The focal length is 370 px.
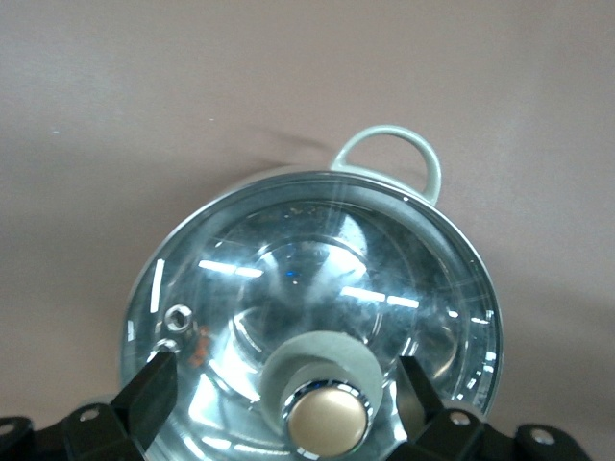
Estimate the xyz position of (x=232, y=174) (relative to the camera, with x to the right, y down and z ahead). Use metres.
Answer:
(-0.072, -0.055, 0.340)

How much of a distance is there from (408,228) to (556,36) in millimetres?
271

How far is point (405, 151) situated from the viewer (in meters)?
0.352

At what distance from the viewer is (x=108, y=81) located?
0.320 m

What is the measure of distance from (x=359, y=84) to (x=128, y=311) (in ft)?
0.875

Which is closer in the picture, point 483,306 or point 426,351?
point 483,306

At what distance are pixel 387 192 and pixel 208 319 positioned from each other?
15.5cm

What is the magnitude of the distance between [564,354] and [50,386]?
52.9 cm

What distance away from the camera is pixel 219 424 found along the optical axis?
0.895 feet

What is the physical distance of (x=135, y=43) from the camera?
317 mm

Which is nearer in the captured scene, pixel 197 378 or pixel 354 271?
pixel 197 378

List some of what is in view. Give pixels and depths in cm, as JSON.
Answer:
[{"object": "copper knob", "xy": [331, 420], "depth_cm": 17.3}]

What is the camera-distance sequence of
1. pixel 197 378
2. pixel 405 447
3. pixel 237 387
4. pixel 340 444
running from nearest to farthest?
pixel 405 447, pixel 340 444, pixel 197 378, pixel 237 387

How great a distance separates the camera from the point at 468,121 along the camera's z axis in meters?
0.354

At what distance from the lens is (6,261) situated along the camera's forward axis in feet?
1.098

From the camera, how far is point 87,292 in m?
0.345

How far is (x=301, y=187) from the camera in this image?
0.716 feet

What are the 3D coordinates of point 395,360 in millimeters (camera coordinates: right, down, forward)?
(69, 102, 300)
